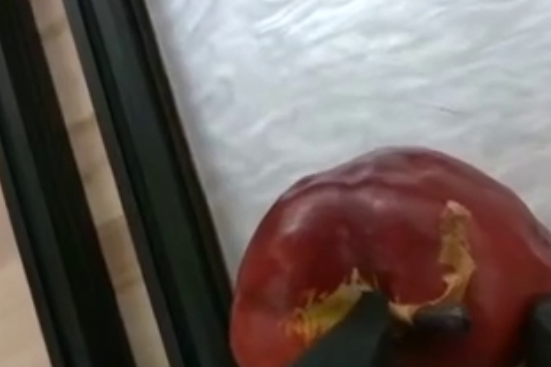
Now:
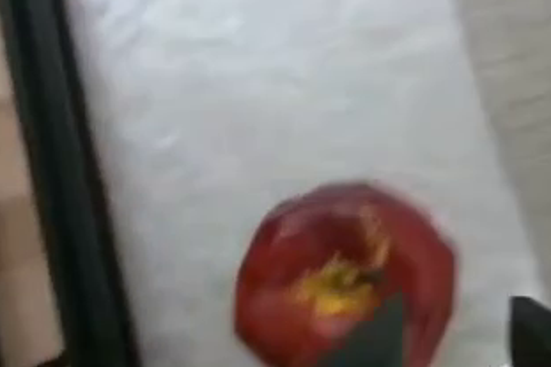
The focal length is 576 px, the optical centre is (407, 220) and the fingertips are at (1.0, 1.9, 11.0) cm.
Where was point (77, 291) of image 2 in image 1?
[180, 316]
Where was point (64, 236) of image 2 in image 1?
[158, 255]
